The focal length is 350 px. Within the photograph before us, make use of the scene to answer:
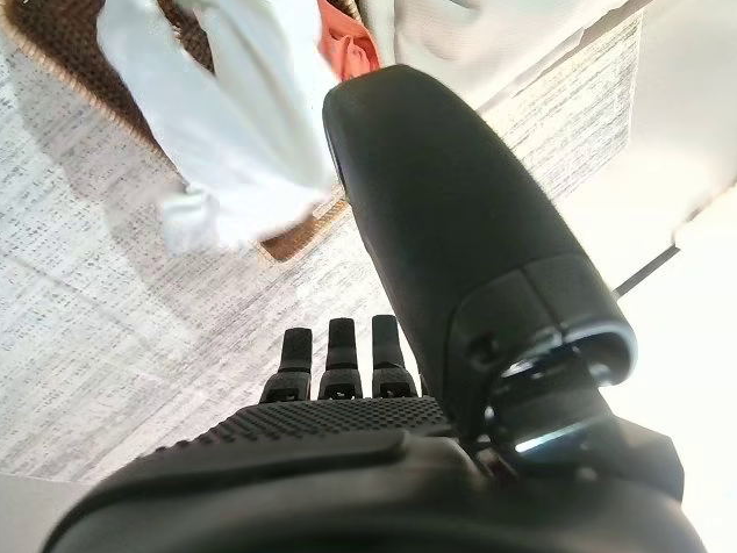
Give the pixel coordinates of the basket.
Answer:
[68,78]

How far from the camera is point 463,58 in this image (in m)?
0.45

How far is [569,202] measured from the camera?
161.7cm

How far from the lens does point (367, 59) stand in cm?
46.7

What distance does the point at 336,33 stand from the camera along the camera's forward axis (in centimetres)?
43.9

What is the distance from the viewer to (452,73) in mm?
469

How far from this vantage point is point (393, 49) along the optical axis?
45.5 centimetres
